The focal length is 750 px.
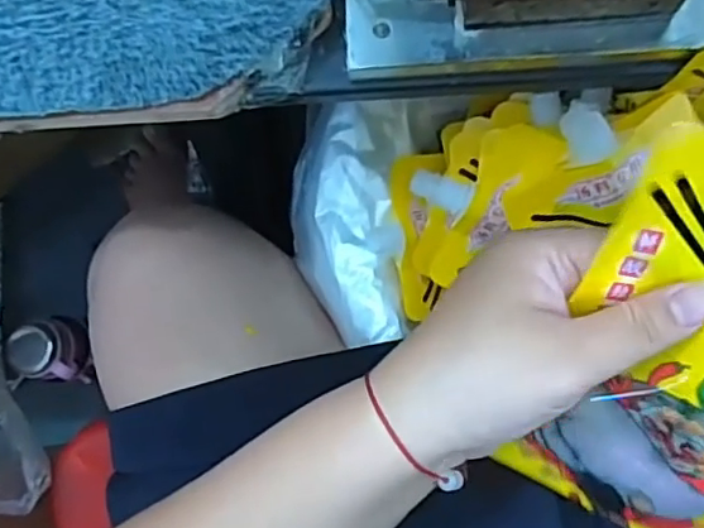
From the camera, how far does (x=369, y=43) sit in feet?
1.25

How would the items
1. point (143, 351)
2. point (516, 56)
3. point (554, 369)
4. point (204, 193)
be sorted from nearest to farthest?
point (554, 369)
point (516, 56)
point (143, 351)
point (204, 193)

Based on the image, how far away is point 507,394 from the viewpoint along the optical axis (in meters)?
0.28

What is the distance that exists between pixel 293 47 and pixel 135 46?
0.08 metres

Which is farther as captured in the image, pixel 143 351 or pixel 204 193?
pixel 204 193

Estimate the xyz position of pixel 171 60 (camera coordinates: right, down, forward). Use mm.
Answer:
(-92, -104, 389)

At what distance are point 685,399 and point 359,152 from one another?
0.29 m

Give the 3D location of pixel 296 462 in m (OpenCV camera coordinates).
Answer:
(-0.022, 0.081, 0.305)

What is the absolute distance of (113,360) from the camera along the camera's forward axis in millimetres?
501

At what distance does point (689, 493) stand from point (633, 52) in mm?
208

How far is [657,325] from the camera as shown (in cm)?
28.1

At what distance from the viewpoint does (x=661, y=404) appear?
30.2 centimetres

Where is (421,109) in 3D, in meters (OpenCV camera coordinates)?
(0.050, -0.110, 0.545)

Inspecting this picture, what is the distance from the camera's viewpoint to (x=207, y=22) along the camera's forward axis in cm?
38.9

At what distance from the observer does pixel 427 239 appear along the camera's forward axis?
0.51 metres

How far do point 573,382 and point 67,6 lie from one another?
31.5 centimetres

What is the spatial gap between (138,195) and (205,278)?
538 millimetres

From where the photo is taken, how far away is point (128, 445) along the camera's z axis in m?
0.51

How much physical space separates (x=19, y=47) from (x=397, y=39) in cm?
19.8

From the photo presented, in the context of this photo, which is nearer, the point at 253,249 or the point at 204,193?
the point at 253,249

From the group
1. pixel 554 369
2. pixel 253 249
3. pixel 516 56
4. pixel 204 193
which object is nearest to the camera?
pixel 554 369

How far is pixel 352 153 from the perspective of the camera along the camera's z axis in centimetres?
52.0
